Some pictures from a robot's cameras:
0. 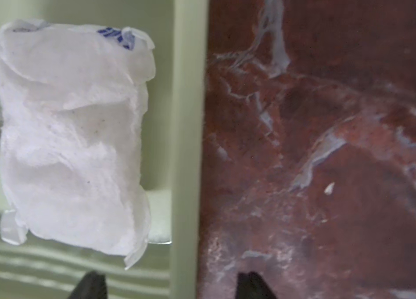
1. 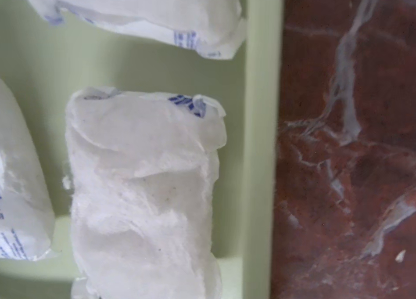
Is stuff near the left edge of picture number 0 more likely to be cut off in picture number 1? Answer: No
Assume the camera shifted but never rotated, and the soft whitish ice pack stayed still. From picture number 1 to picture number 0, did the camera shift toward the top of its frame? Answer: No
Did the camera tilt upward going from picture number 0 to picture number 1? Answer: Yes
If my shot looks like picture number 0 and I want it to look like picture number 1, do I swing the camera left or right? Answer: Left
